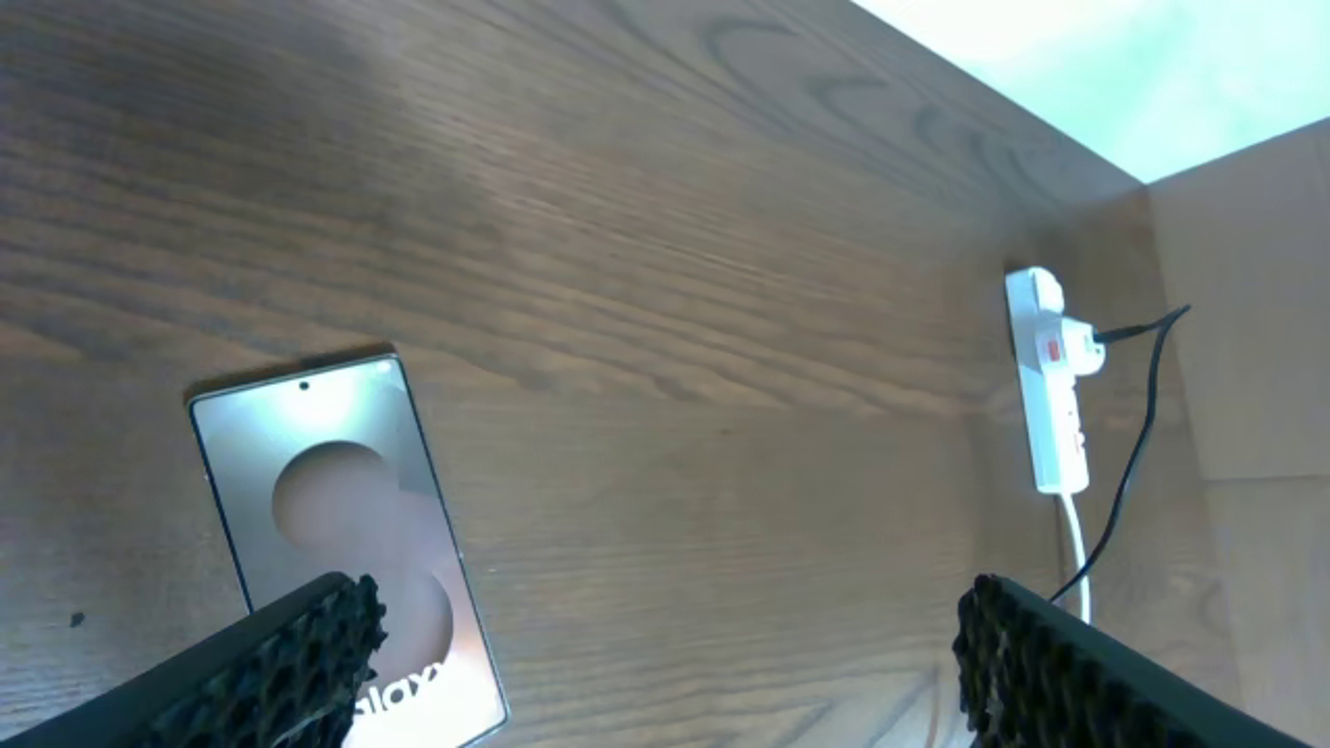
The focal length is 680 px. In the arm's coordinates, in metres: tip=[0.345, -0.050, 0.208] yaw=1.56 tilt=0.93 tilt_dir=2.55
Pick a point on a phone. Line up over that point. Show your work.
Phone: pixel (333, 499)
Spot straight below the gripper: (336, 576)
Offset right in the picture ≈ -0.007 m
Offset up in the picture ≈ 0.028 m
Picture right, in the arm's axes = (cos(yaw), sin(yaw)) = (cos(1.56), sin(1.56)) = (0.011, 1.000)
Picture up, in the arm's axes = (-sin(yaw), cos(yaw)) = (-1.000, 0.011)
Move = offset right * picture right + offset up * picture up = -0.007 * (0.011, 1.000) + 0.028 * (-1.000, 0.011) = (-0.028, -0.007) m
New position = tip + move = (0.345, -0.050) + (-0.028, -0.007) = (0.317, -0.057) m
Length of the move = sqrt((-0.028)^2 + (-0.007)^2) = 0.029 m
Lined up to begin with (within 0.02 m)? 0.029 >= 0.02, so no
